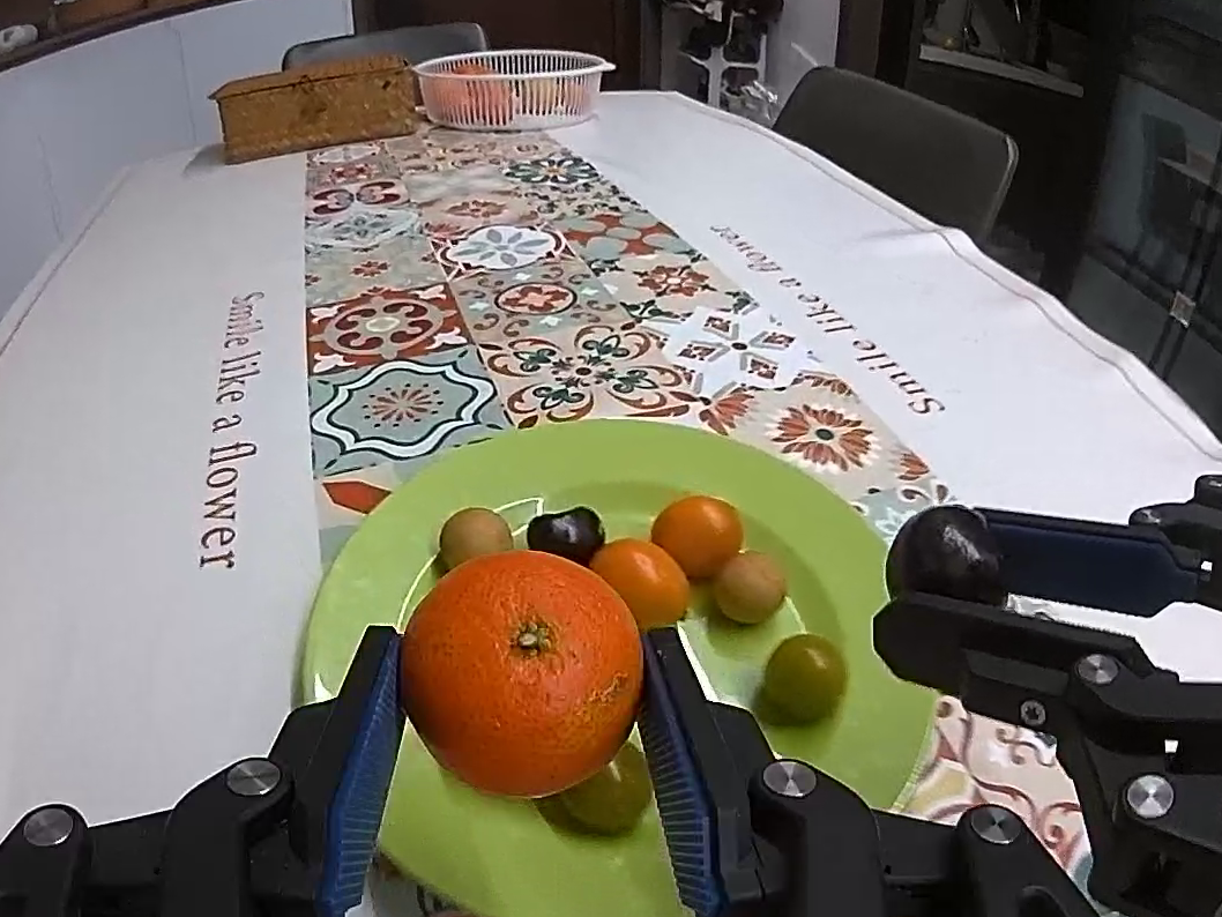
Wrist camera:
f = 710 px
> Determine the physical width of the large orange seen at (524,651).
Approximately 3.7 centimeters
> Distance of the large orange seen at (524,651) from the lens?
Approximately 9.9 centimeters
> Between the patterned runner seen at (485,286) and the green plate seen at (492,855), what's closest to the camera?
The green plate
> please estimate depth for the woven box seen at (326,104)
Approximately 78.4 centimeters
